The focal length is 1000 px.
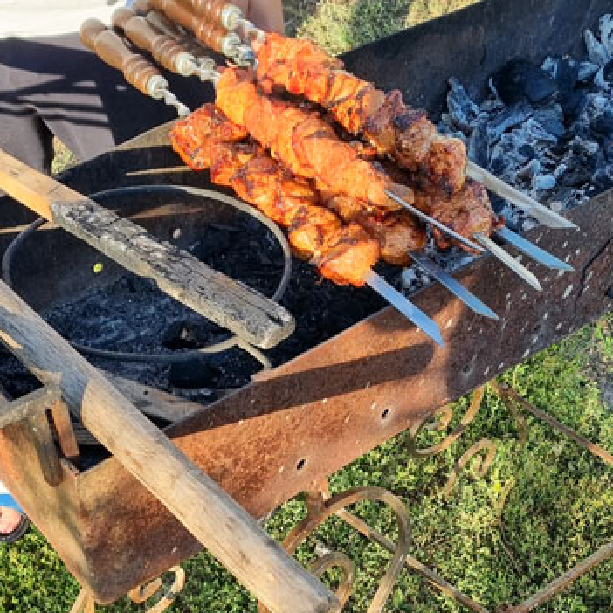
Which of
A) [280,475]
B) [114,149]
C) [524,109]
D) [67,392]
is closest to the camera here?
[67,392]

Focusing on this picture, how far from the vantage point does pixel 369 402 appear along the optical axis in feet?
7.49

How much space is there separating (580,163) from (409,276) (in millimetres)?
928

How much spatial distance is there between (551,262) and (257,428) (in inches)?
28.9

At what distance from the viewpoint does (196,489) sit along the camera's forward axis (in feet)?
4.64

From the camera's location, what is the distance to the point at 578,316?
2703 millimetres

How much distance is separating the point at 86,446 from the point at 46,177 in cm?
62

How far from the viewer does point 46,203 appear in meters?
2.16

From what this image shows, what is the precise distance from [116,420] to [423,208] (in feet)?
3.47

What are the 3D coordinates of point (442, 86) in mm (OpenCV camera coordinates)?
(466, -753, 3466)

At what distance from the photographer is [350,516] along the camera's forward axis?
10.1 feet

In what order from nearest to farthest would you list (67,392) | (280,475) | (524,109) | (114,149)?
1. (67,392)
2. (280,475)
3. (114,149)
4. (524,109)

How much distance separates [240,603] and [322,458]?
5.20 feet

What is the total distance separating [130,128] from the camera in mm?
3111

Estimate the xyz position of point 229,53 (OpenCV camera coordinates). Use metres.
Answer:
(-0.19, -0.63, 2.51)

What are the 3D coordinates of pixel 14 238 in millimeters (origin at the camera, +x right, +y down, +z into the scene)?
(-720, -168, 2472)

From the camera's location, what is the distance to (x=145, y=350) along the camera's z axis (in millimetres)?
2590

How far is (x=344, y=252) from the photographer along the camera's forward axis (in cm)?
220

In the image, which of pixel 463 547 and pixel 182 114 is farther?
pixel 463 547

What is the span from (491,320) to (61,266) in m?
1.15

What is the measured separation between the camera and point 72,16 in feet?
9.19

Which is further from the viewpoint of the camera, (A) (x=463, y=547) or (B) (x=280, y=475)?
(A) (x=463, y=547)
